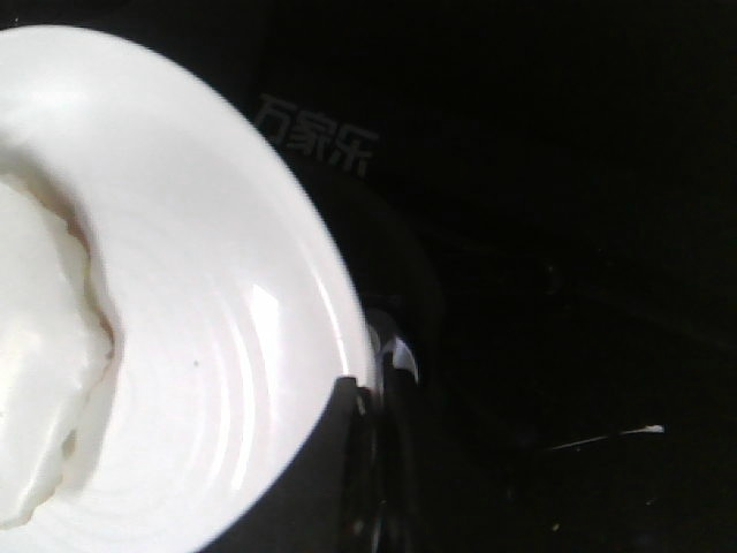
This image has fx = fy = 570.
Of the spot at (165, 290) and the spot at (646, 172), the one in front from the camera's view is the spot at (165, 290).
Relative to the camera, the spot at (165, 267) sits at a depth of 141 mm.
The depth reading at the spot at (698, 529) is 162 mm.
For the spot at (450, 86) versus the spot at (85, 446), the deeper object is the spot at (450, 86).
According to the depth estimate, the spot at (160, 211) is 140 mm from the camera.
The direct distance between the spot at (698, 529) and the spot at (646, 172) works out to 103 mm.
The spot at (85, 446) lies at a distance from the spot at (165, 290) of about 47 mm.
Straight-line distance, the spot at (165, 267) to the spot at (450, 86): 101 mm.
